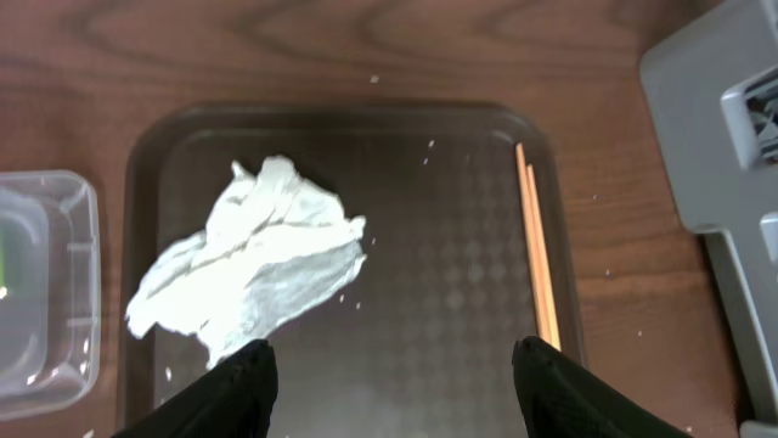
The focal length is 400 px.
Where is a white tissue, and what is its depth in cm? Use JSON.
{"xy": [255, 269], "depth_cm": 25.4}
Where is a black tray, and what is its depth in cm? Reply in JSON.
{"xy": [395, 365], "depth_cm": 26.8}
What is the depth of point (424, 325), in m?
0.28
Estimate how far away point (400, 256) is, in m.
0.28
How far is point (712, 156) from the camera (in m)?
0.31
